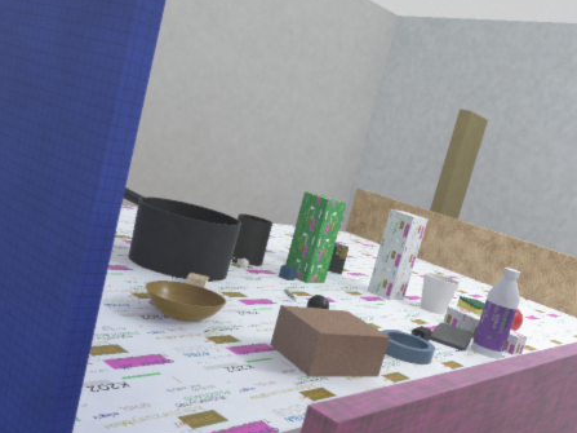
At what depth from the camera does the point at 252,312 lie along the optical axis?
1.106 m

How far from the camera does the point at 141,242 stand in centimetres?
123.1

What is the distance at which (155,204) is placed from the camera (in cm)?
135.0

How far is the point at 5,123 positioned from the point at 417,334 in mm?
813

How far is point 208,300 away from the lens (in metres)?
1.031

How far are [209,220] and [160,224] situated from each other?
195 mm

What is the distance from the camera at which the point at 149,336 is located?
2.853 ft

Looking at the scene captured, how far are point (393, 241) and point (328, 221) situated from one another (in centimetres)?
17.3

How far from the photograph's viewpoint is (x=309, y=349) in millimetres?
865

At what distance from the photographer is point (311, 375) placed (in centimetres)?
85.9

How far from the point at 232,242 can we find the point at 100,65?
0.837m

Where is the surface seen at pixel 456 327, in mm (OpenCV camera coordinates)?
(367, 243, 1342)

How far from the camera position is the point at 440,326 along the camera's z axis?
51.85 inches

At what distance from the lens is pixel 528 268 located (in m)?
2.086

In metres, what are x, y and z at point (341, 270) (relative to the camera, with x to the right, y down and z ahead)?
(0.139, 0.143, 1.656)

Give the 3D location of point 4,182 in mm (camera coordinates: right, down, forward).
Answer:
(-218, -24, 526)
